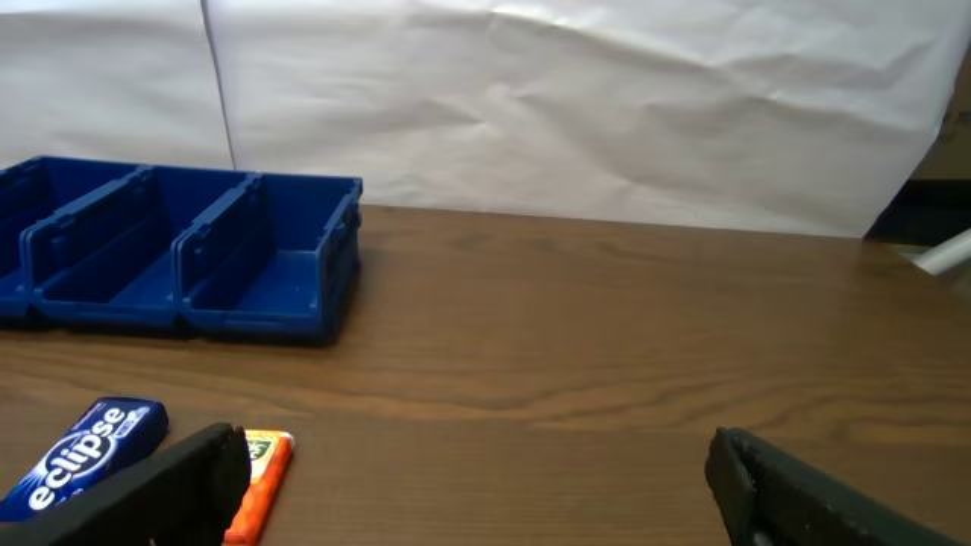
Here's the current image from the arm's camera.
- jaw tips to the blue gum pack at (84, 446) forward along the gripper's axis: 11cm.
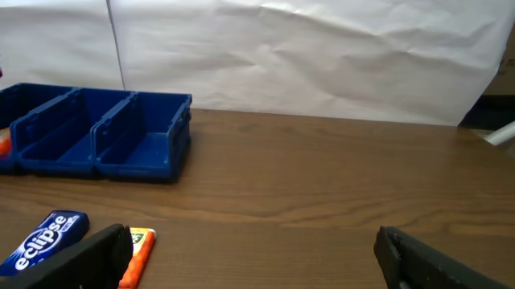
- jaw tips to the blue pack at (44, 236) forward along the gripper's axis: 11cm.
